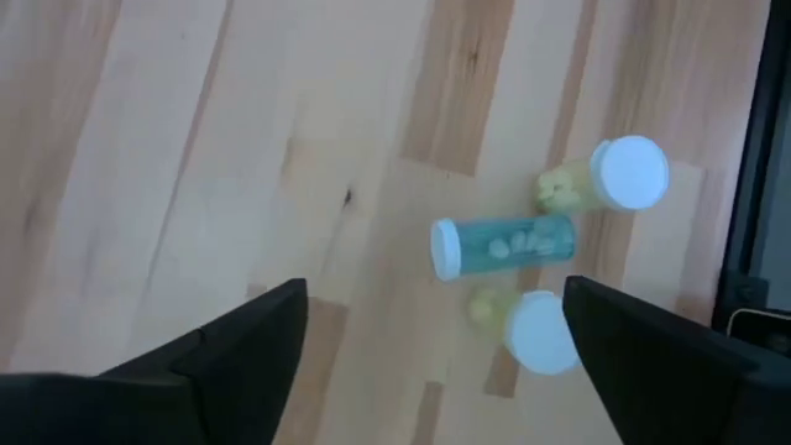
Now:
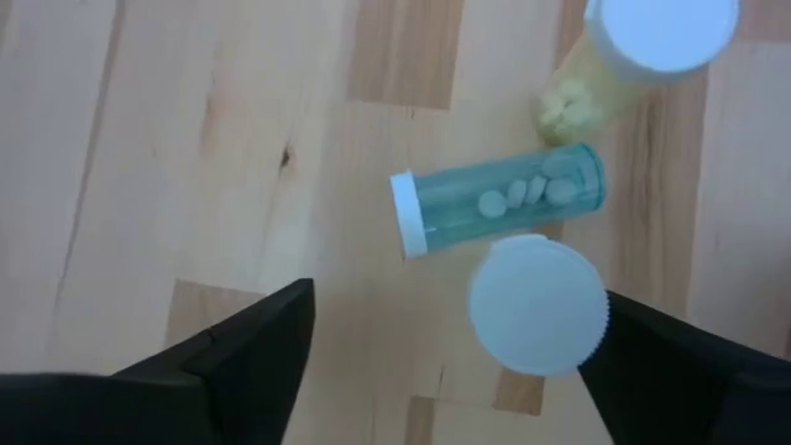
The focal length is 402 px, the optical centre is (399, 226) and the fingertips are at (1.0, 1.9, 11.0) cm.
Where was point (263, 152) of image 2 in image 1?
[332, 191]
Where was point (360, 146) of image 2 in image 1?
[407, 194]
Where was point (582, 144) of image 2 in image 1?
[563, 215]
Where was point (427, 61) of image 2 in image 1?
[462, 137]
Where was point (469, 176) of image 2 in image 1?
[486, 227]
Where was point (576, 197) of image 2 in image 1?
[554, 250]
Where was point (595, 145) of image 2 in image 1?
[567, 214]
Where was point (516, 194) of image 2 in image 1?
[516, 245]
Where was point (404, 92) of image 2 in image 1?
[443, 158]
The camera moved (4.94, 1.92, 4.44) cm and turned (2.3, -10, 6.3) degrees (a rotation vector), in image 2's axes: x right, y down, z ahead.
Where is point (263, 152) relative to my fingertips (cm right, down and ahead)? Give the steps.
In image 1: (332, 191)
Lens distortion: small
With the camera's turn undone = (332, 191) rotated by (-2.3, 10, -6.3) degrees = (400, 211)
Shift in x = 400 - 263 = 137 px
Pixels from centre = 400 - 399 = 1 px
Depth = (focal length * move right - pixels from centre * move ahead) / shift = (402 * 4.94 - 1 * 4.44) / 137 = (1985.88 - 4.44) / 137 = 1981.44 / 137 = 14.5 cm
Right of the camera = (x - centre x) * depth / focal length = (263 - 399) * 14.5 / 402 = -4.9 cm
Down from the camera = (y - centre y) * depth / focal length = (152 - 226) * 14.5 / 402 = -2.7 cm
Offset = (right, down, depth) - fingertips = (-4.9, -2.7, 14.5) - (1.0, 1.9, 11.0) = (-5.9, -4.6, 3.5) cm
Between the fingers? no
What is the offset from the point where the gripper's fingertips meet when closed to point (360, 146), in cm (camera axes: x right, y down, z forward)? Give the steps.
In image 1: (407, 194)
Lens distortion: small
With the camera's turn undone = (407, 194) rotated by (-2.3, 10, -6.3) degrees = (475, 205)
Shift in x = 475 - 360 = 115 px
Pixels from centre = 475 - 399 = 76 px
Depth = (focal length * move right - pixels from centre * move ahead) / shift = (402 * 4.94 - 76 * 4.44) / 115 = (1985.88 - 337.44) / 115 = 1648.44 / 115 = 14.3 cm
Right of the camera = (x - centre x) * depth / focal length = (360 - 399) * 14.3 / 402 = -1.4 cm
Down from the camera = (y - centre y) * depth / focal length = (146 - 226) * 14.3 / 402 = -2.8 cm
Offset = (right, down, depth) - fingertips = (-1.4, -2.8, 14.3) - (1.0, 1.9, 11.0) = (-2.4, -4.7, 3.3) cm
Between the fingers? no
